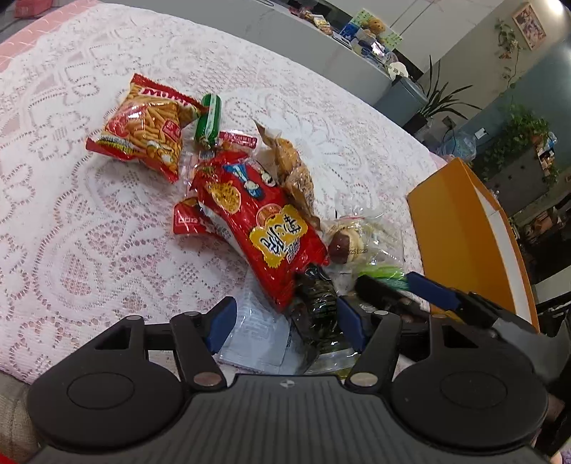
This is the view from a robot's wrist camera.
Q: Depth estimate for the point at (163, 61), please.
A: It's about 0.264 m away.
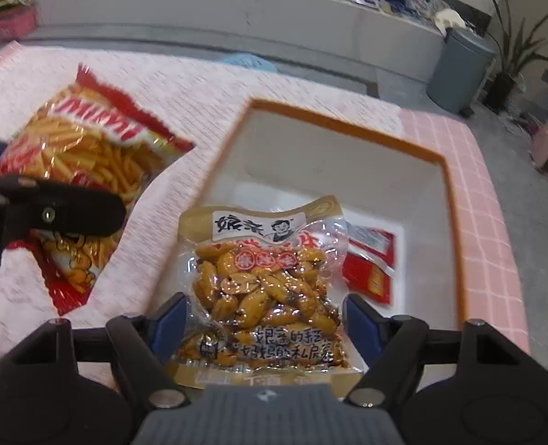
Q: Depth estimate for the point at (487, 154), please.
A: It's about 1.272 m away.
